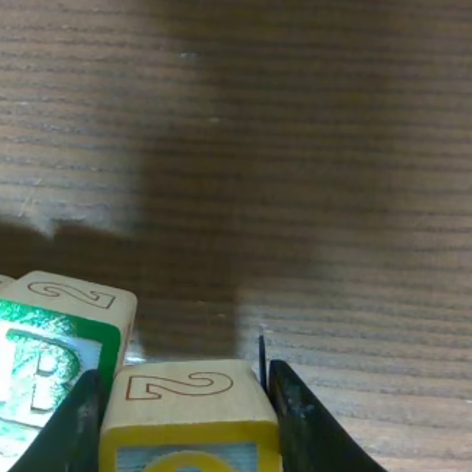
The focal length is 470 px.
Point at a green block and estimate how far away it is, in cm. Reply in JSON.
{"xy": [41, 345], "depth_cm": 9.8}
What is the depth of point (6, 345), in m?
0.098
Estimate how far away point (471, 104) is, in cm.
12.0
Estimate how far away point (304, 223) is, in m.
0.125
